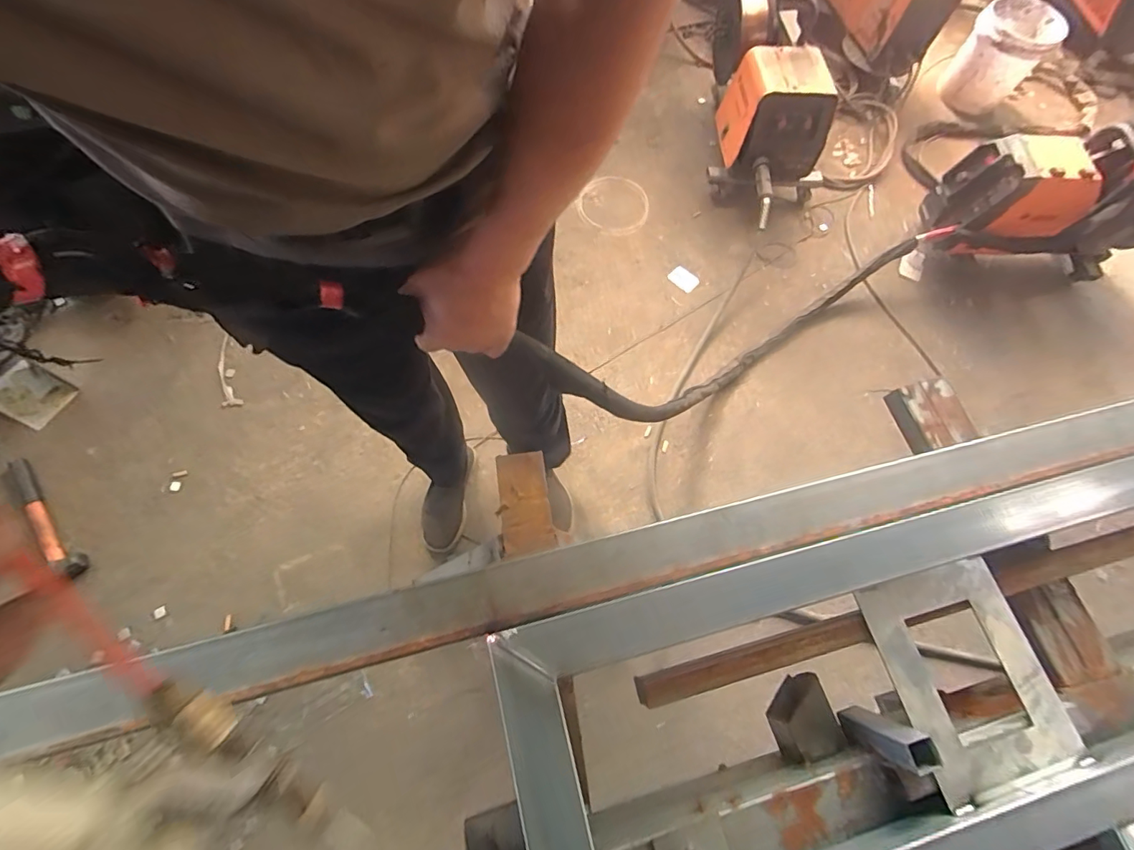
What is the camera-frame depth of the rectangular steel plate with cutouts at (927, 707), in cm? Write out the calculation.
Edges: (920, 572), (1018, 779)
True span across the view: about 17.3 cm
Apparent span = sqrt((1018 - 920)^2 + (779 - 572)^2) = 229 px
Focal length: about 490 px
Depth = focal length * true span / apparent span = 490 * 17.3 / 229 = 37.0 cm
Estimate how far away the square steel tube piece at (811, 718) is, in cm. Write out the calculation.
Edges: (786, 676), (822, 759)
True span across the view: about 7.6 cm
Apparent span = sqrt((822 - 786)^2 + (759 - 676)^2) = 90 px
Depth = focal length * true span / apparent span = 490 * 7.6 / 90 = 41.4 cm
